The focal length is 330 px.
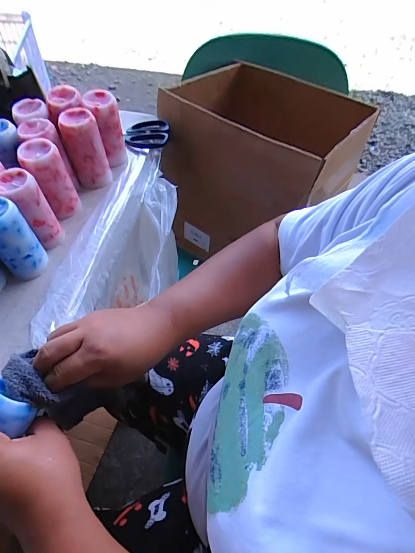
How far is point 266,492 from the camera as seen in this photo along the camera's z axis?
17.9 centimetres

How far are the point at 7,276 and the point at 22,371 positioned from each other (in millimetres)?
207

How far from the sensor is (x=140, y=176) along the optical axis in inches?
22.79

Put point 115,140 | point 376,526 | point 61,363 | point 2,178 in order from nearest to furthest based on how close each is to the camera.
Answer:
point 376,526 < point 61,363 < point 2,178 < point 115,140

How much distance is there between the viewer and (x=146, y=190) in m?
0.588

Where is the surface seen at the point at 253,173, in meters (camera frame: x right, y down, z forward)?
(0.084, -0.177, 0.635)

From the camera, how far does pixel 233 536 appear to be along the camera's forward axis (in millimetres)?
180

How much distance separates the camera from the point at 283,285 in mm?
287

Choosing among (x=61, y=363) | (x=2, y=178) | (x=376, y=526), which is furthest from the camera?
(x=2, y=178)

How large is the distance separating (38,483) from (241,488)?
0.146 metres

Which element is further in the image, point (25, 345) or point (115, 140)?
point (115, 140)

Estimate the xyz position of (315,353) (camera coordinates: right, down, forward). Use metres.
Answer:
(0.076, 0.056, 0.225)

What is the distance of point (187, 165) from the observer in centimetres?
65.4

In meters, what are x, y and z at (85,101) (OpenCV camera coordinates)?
(-0.181, -0.251, 0.534)

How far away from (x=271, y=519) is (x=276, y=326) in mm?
136

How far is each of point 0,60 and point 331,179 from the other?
1.924 ft

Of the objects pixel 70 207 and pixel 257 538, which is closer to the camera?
pixel 257 538

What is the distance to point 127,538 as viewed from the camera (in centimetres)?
37.5

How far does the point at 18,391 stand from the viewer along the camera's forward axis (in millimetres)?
255

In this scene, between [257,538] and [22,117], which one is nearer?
[257,538]

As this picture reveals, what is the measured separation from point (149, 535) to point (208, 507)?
23.8cm

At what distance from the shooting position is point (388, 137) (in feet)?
6.655

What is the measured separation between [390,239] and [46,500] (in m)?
0.277
